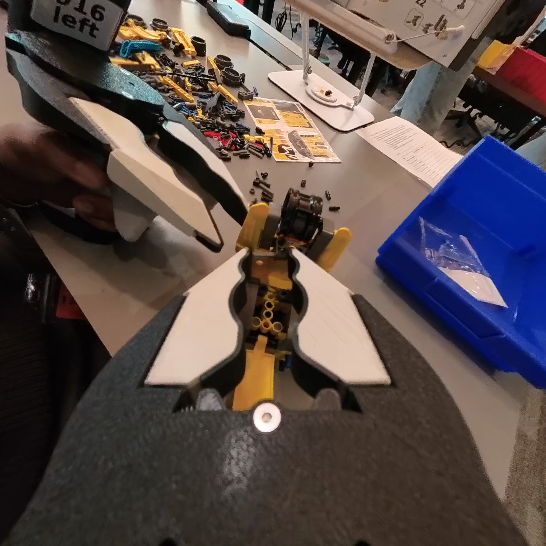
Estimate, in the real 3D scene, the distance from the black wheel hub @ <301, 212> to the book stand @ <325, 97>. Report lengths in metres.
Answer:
0.504
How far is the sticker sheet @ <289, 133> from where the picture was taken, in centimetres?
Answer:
40.5
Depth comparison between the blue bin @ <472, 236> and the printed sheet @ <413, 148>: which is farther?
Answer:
printed sheet
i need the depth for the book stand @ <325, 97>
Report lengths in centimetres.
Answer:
49.4
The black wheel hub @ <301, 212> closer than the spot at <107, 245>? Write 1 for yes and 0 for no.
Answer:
1
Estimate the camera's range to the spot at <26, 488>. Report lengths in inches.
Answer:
6.6
